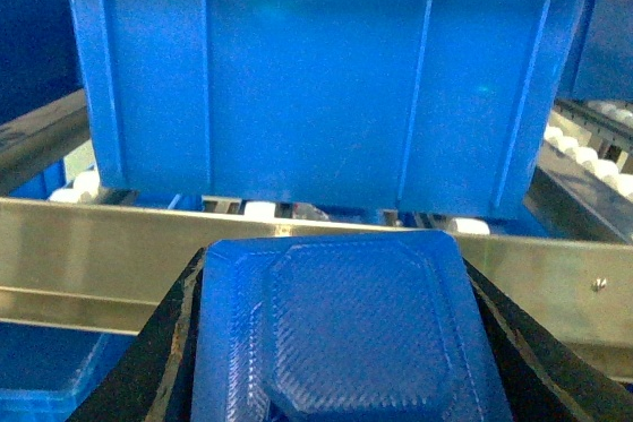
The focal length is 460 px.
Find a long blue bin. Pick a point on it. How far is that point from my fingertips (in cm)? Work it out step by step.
Where the fingertips would meet: pixel (320, 266), depth ~ 10.0 cm
Long blue bin: pixel (319, 115), depth ~ 30.5 cm
Forward = object depth - fingertip depth = 30.5 - 10.0 = 20.5 cm
Right of the fingertips ~ 1.7 cm
Down from the fingertips ~ -5.4 cm
Straight-line distance = sqrt(forward**2 + right**2 + down**2) = sqrt(20.5**2 + 1.7**2 + (-5.4)**2) = 21.3 cm
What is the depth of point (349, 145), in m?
0.312
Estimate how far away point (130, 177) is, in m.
0.339
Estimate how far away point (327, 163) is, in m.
0.319
